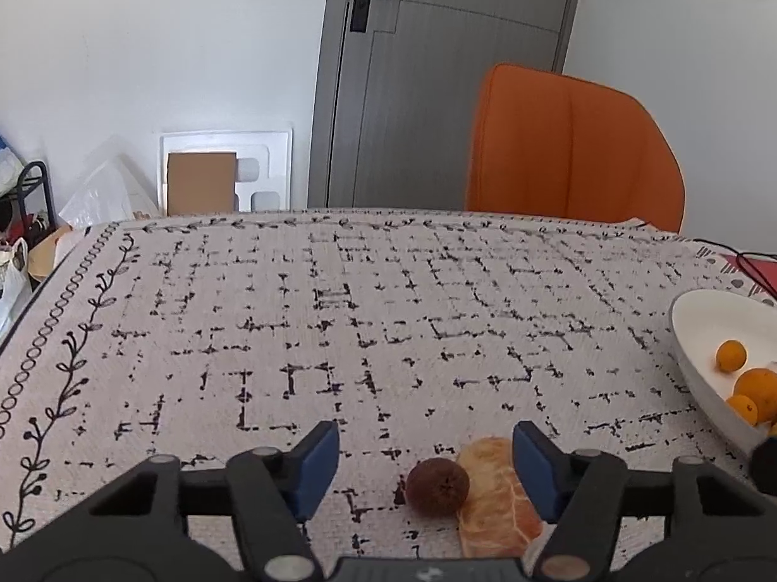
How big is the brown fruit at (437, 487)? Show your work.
True size ≈ 2.5 cm
Opposite edges: (406, 480), (467, 495)
Size in pixels = √((467 − 406)² + (495 − 480)²) = 63 px
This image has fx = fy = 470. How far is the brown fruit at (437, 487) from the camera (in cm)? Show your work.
Distance from the camera = focal length × true size ÷ size in pixels = 470 × 2.5 ÷ 63 = 18.7 cm
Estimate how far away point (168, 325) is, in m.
0.26
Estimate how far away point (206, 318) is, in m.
0.27
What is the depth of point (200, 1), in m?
1.11
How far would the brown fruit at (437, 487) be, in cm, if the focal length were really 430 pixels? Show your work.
Distance from the camera = focal length × true size ÷ size in pixels = 430 × 2.5 ÷ 63 = 17.1 cm
